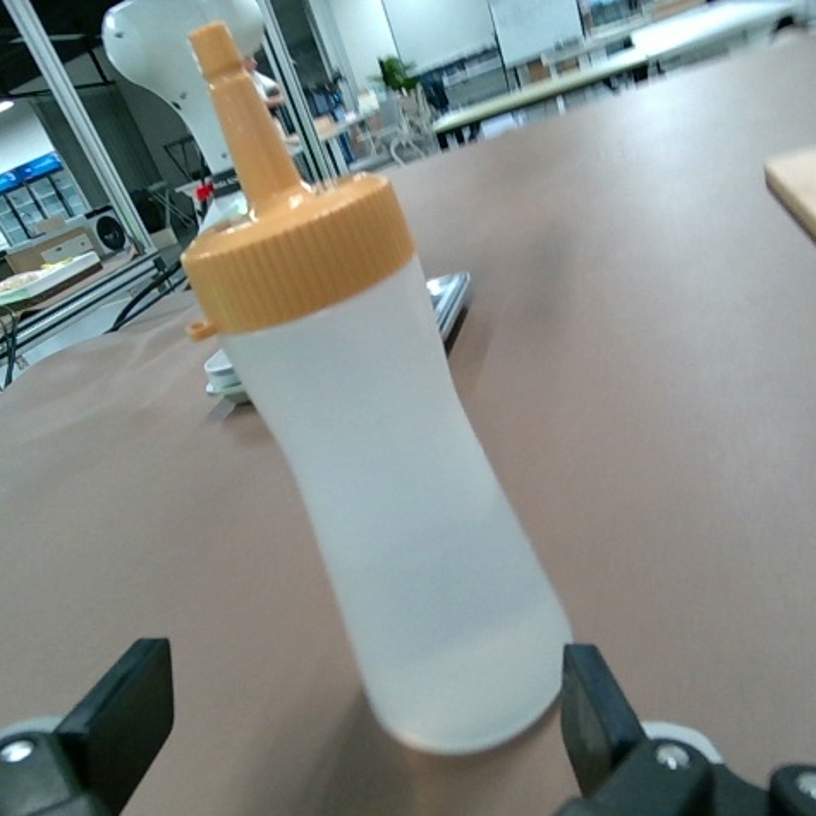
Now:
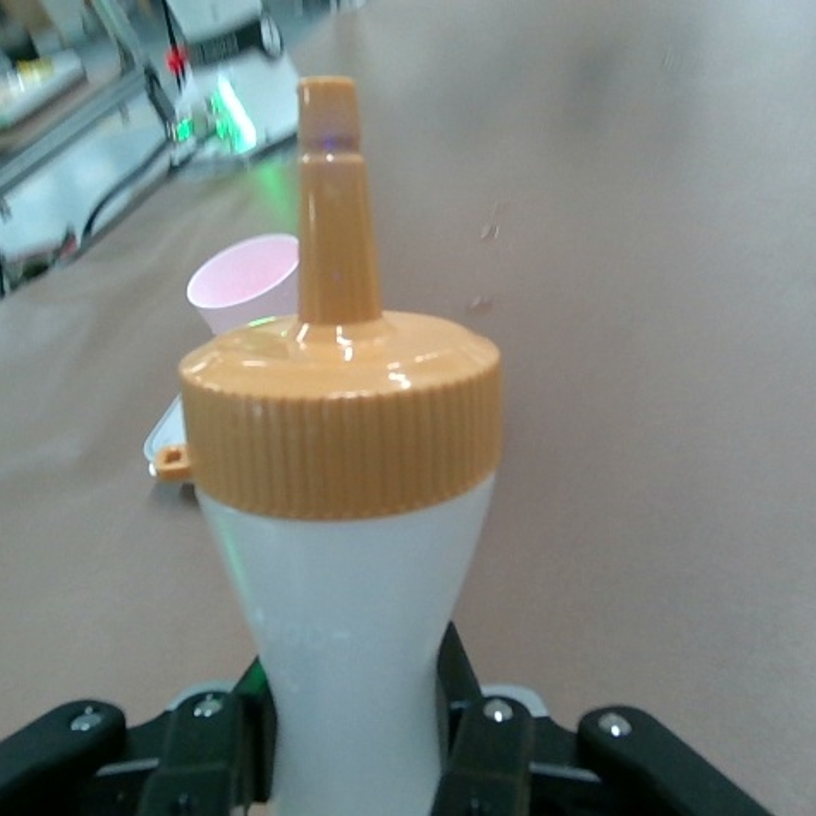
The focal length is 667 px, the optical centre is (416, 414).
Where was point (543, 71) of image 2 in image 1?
[505, 177]
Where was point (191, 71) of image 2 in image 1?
[215, 198]
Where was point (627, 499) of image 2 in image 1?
[629, 314]
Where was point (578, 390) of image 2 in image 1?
[574, 285]
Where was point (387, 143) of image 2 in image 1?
hidden
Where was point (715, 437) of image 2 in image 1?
[690, 275]
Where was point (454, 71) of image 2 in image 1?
[432, 192]
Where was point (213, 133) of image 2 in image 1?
hidden
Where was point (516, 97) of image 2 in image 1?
[486, 190]
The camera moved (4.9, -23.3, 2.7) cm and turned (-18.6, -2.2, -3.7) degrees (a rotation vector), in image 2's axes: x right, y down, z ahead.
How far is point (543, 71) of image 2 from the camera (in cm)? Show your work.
Match in image 1: (505, 177)
Lens distortion: small
Corrected for the turn = (505, 177) rotated by (18.6, 2.2, 3.7) degrees = (578, -104)
Parallax in y = -104 − 71 = -175 px
Pixels from centre = -104 − 414 = -518 px
Depth = (focal length × move down − pixels from centre × move ahead) ÷ parallax = (667 × (-23.3) − (-518) × 2.7) ÷ (-175) = (-15541.1 − (-1398.6)) ÷ (-175) = -14142.5 ÷ (-175) = 80.8 cm
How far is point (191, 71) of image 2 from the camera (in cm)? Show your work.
Match in image 1: (215, 198)
Lens distortion: small
Corrected for the turn = (215, 198) rotated by (18.6, 2.2, 3.7) degrees = (233, -91)
Parallax in y = -91 − 71 = -162 px
Pixels from centre = -91 − 414 = -505 px
Depth = (focal length × move down − pixels from centre × move ahead) ÷ parallax = (667 × (-23.3) − (-505) × 2.7) ÷ (-162) = (-15541.1 − (-1363.5)) ÷ (-162) = -14177.6 ÷ (-162) = 87.5 cm
